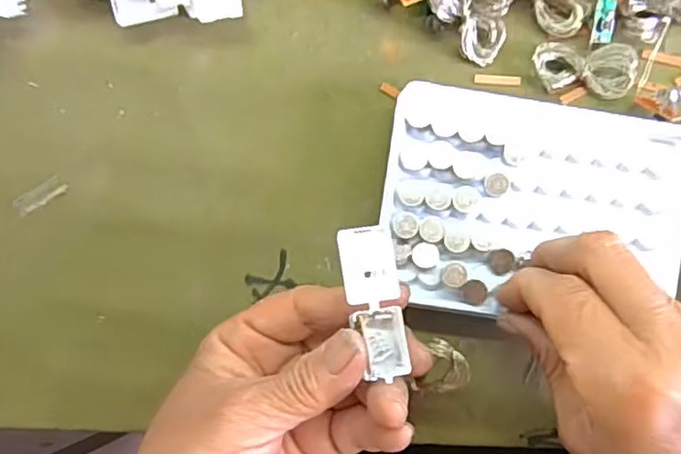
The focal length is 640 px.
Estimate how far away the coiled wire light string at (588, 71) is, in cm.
29.6
